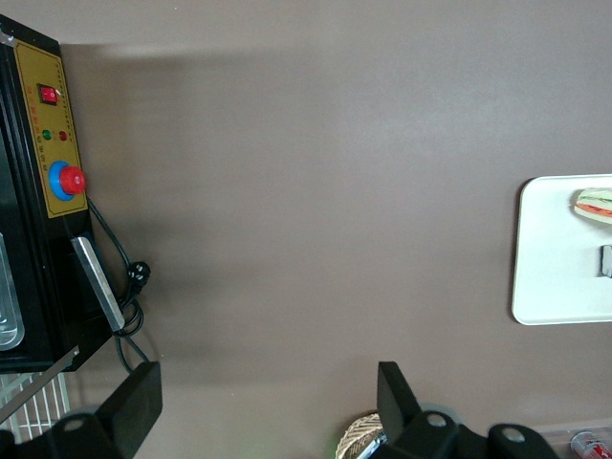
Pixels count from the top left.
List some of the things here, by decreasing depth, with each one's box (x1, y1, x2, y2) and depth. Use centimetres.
- metal wire rack: [0, 348, 78, 444], 64.7 cm
- wicker basket: [336, 413, 385, 459], 63.5 cm
- white tray: [513, 174, 612, 325], 61.8 cm
- black toaster oven: [0, 15, 112, 373], 46.2 cm

